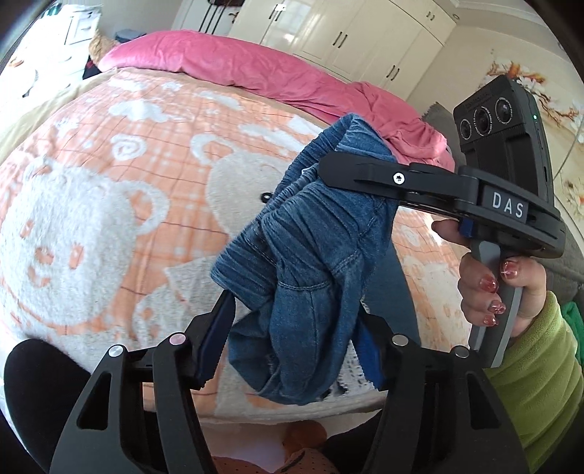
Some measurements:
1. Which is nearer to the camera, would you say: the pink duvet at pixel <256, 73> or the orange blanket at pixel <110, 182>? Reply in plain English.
The orange blanket.
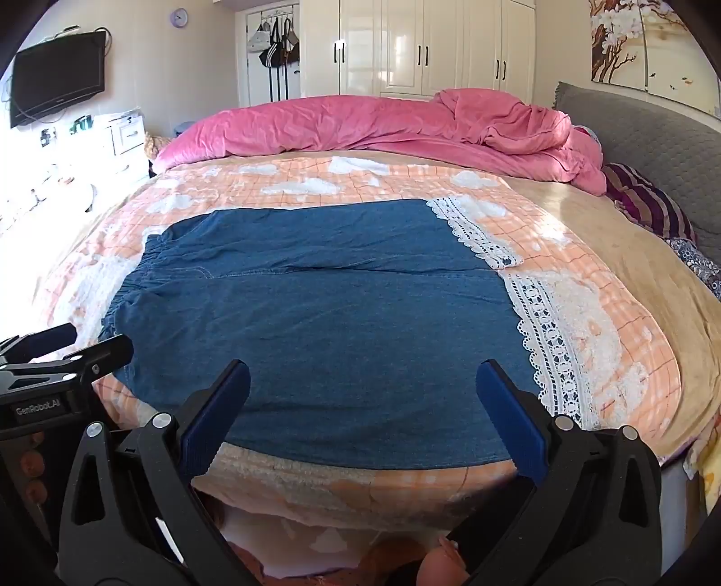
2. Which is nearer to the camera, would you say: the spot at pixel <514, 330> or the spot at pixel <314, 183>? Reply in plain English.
The spot at pixel <514, 330>.
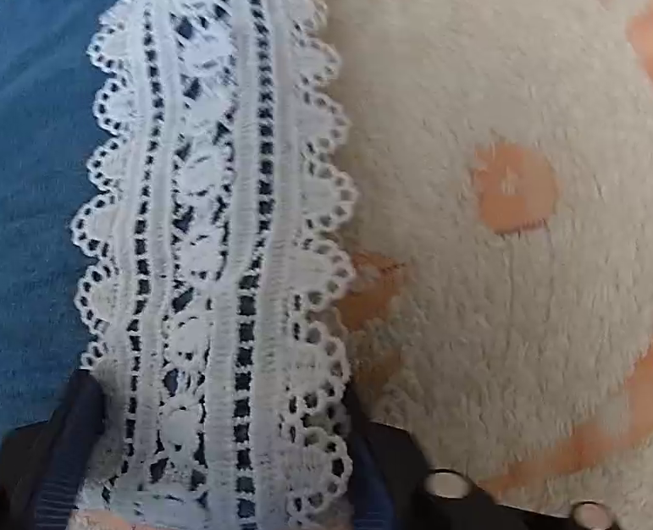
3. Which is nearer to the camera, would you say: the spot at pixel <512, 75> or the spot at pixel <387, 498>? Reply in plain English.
The spot at pixel <387, 498>.
